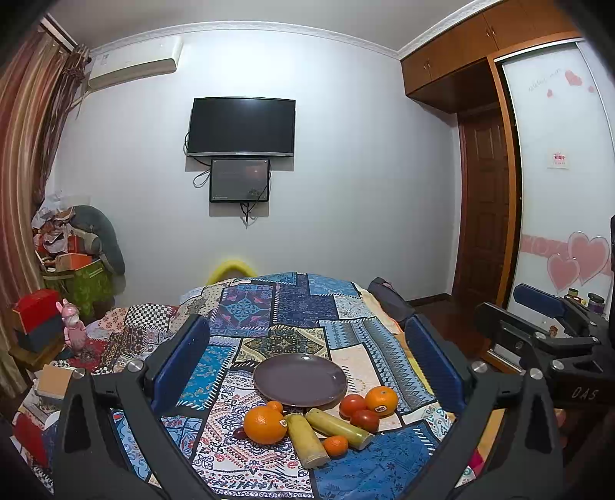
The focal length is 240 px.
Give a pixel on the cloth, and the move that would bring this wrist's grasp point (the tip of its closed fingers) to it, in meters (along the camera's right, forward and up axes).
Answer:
(292,308), offset (-0.052, 0.630, -0.163)

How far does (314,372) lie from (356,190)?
1.50 meters

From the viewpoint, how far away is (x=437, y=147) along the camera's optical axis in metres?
1.92

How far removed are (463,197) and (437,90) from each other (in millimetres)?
1080

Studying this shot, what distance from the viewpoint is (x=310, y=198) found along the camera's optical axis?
1.67 m

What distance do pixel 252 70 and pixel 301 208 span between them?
115.5 centimetres

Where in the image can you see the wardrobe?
[557, 173]

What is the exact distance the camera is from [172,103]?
1.26 m

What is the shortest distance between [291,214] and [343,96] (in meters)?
1.05

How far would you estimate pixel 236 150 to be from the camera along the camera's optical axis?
140.4cm

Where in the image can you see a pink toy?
(73, 327)

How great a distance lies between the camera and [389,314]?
1688 mm

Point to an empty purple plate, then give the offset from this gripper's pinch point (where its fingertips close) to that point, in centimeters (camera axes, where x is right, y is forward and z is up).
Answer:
(301, 379), offset (-1.5, 32.2, -24.7)

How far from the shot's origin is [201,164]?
141.9 cm

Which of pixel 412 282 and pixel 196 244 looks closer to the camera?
pixel 196 244

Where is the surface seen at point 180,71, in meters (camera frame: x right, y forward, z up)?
(-0.967, 1.214, 1.332)

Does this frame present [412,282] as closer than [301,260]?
No

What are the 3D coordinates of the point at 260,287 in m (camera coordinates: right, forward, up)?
(-0.174, 0.842, -0.145)

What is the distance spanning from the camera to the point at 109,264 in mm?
1203

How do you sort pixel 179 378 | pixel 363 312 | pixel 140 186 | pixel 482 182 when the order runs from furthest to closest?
pixel 482 182 > pixel 140 186 > pixel 363 312 > pixel 179 378

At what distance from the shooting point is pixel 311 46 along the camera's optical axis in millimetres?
1432
